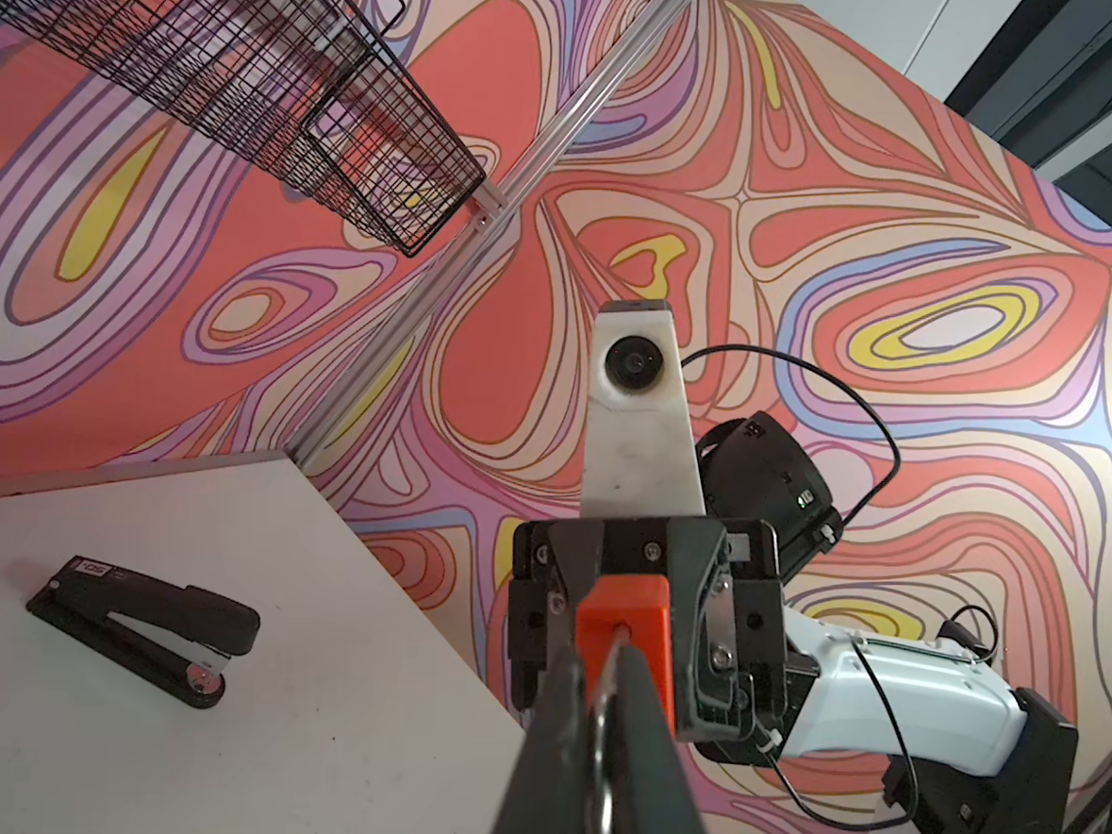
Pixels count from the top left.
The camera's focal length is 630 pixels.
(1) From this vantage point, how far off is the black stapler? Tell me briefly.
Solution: Its depth is about 494 millimetres.
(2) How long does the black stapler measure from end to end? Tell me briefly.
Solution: It measures roughly 144 millimetres.
